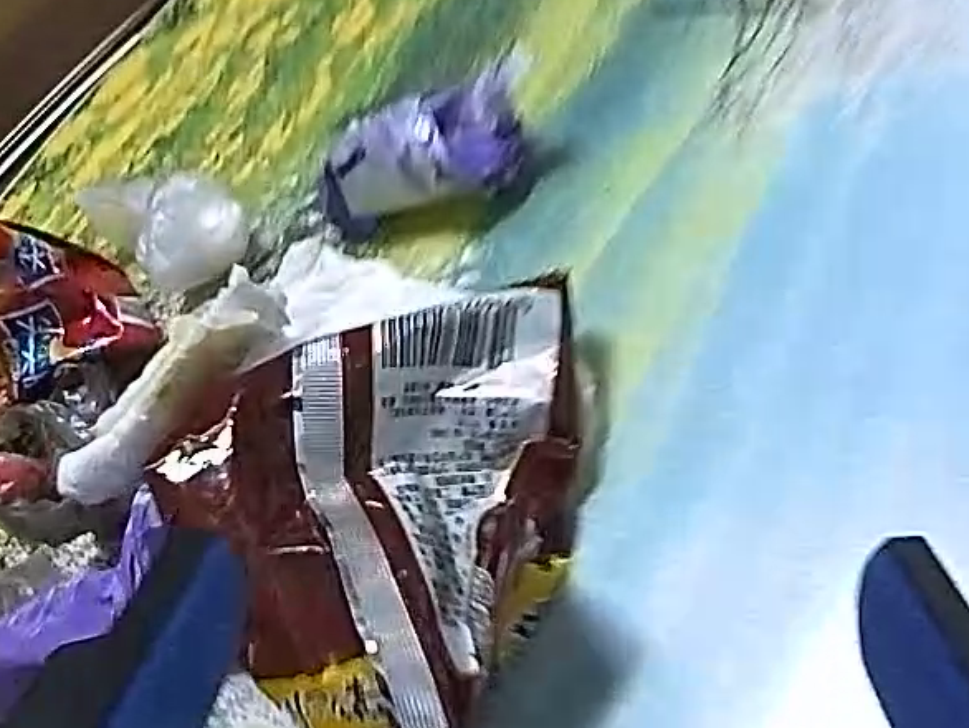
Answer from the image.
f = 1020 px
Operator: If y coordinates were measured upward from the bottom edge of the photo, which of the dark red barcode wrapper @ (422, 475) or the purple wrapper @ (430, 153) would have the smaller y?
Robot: The dark red barcode wrapper
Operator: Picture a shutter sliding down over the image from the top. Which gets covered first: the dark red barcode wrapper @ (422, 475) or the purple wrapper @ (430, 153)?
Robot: The purple wrapper
